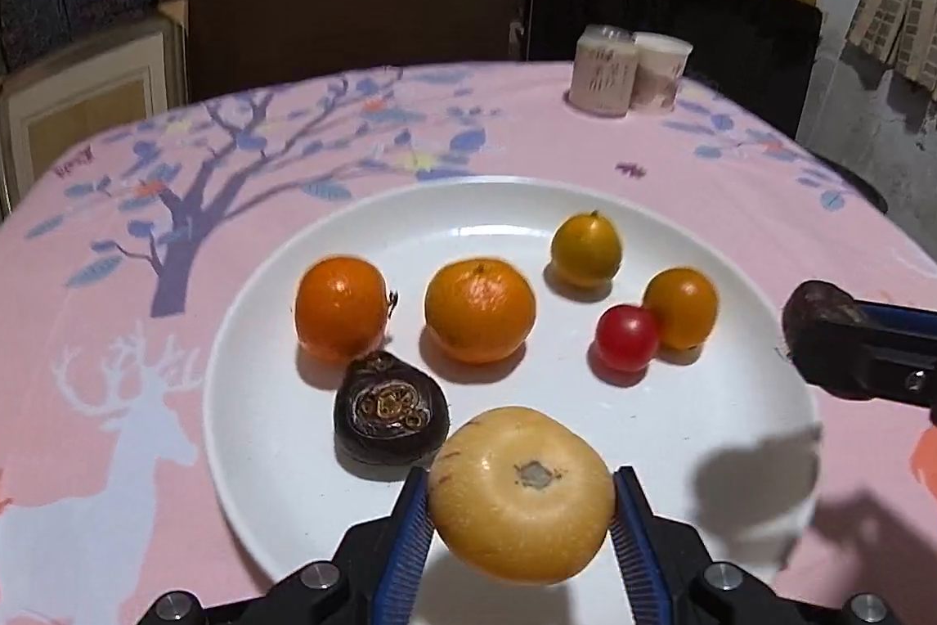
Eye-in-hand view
**Question:** In a depth image where larger numbers mean farther from the camera, which would have the larger value, the cherry tomato at (626, 336) or the yellow fruit at (522, 494)?
A. the yellow fruit
B. the cherry tomato
**Answer:** B

**Question:** Moving the cherry tomato at (626, 336) only sideways to close the gap with the dark fruit at (389, 406), does it go left or right?
A. left
B. right
**Answer:** A

**Question:** In Hebrew reading order, which of the cherry tomato at (626, 336) or the dark fruit at (389, 406) would be read last?
A. the dark fruit
B. the cherry tomato
**Answer:** A

**Question:** Suppose a cable pulls the dark fruit at (389, 406) and the yellow fruit at (522, 494) toward the lens at the same speed. Does the yellow fruit at (522, 494) arrive first?
A. yes
B. no
**Answer:** A

**Question:** Viewed in portrait after a clockwise quarter-turn, does the plate at (258, 408) lie toward the top or bottom?
A. top
B. bottom
**Answer:** A

**Question:** For the part of the plate at (258, 408) to be kept by the crop, which half of the frame should be trimmed off, left or right?
A. left
B. right
**Answer:** B

